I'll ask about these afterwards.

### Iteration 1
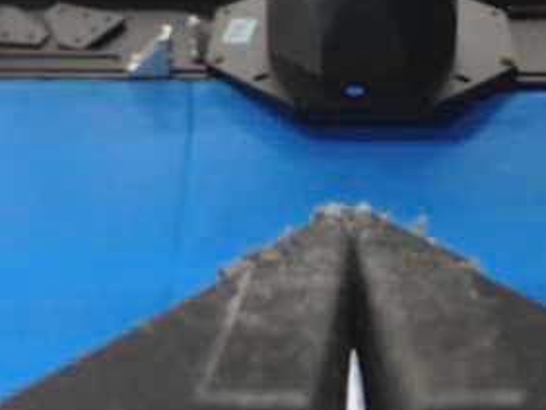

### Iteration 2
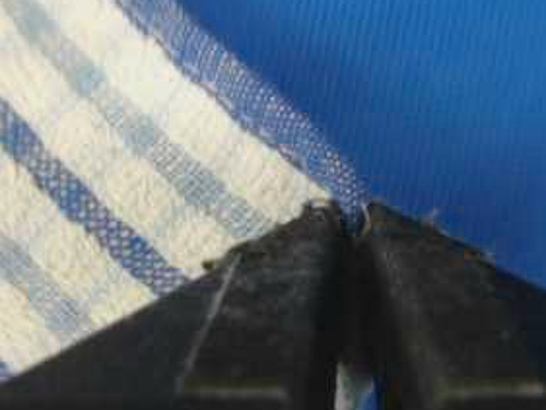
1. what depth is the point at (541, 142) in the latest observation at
20.0 cm
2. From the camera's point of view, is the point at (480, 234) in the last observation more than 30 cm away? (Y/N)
N
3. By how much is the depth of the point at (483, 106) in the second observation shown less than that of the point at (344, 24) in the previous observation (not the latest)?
58.4 cm
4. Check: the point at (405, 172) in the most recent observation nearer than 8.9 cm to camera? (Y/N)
N
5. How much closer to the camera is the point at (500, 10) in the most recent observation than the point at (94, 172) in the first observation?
55.1 cm
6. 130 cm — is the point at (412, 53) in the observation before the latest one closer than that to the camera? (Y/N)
Y
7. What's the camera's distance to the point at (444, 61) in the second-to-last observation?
82.3 cm
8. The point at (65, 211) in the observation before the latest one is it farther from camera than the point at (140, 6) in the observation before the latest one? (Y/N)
N
